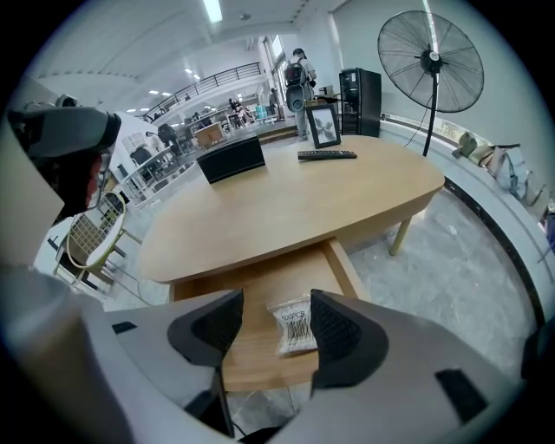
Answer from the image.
Report the depth value at the round table located at <285, 200>. Reply in plain English.
The camera is 243 mm from the round table located at <285, 200>.
How far from the camera would you say point <328, 122> is? Reply in plain English.
Roughly 380 mm.
Assess if point <372, 228> is at a larger distance from the camera than point <303, 125>. Answer yes or no.
No.
If you stretched a string from point <303, 125> straight to the round table located at <285, 200>, how long would it be? Reply in plain English.
My estimate is 2622 mm.
I want to know how far point <331, 172> is from the camera. Reply in plain English.
283 mm, roughly.
How far away does point <327, 215> sit from the point where this was shot? Reply in plain English.
Roughly 194 mm.
I'd like to know which is nearer the camera: point <179, 158> or point <251, 179>. Reply in plain English.
Point <251, 179> is nearer the lens.
